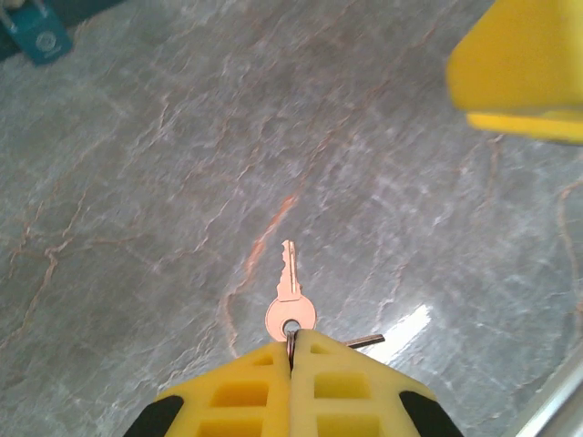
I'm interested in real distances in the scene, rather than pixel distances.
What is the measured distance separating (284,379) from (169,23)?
0.230m

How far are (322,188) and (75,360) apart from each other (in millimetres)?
164

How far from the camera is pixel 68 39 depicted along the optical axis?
7.94 inches

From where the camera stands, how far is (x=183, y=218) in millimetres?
203

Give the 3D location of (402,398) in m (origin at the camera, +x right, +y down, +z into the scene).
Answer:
(0.020, 0.031, 0.061)

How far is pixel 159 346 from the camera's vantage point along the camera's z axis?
0.617 feet

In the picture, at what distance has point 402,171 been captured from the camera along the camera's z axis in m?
0.237

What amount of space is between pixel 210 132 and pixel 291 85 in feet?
0.205

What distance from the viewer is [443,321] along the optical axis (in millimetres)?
223

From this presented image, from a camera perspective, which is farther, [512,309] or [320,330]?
[512,309]

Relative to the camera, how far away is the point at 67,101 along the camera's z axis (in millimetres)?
202

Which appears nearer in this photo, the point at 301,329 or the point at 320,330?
the point at 301,329

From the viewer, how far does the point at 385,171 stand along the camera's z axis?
234 mm

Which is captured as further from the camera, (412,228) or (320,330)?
(412,228)

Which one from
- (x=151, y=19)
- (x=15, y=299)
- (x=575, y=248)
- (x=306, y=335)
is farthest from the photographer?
(x=575, y=248)

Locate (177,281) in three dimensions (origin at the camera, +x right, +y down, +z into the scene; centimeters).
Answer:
(-6.0, 3.4, 19.6)

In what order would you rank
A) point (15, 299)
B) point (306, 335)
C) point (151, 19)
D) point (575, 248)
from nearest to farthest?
point (306, 335) → point (15, 299) → point (151, 19) → point (575, 248)

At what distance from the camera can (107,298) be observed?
18.7cm

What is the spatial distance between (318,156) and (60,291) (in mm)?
163

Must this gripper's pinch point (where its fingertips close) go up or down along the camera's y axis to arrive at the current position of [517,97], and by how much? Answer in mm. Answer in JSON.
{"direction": "up", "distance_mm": 64}

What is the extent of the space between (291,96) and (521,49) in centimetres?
16.2

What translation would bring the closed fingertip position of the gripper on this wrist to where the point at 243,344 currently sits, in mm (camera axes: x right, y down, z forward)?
(-25, 34, 103)

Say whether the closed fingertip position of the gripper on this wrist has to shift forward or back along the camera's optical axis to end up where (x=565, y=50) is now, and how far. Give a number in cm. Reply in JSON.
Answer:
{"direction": "back", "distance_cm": 2.0}

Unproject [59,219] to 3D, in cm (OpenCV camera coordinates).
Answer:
(-12.1, 0.0, 18.9)

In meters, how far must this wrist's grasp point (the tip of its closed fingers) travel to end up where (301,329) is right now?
0.006

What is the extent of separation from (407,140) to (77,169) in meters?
0.204

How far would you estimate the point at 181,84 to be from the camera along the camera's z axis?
0.217 m
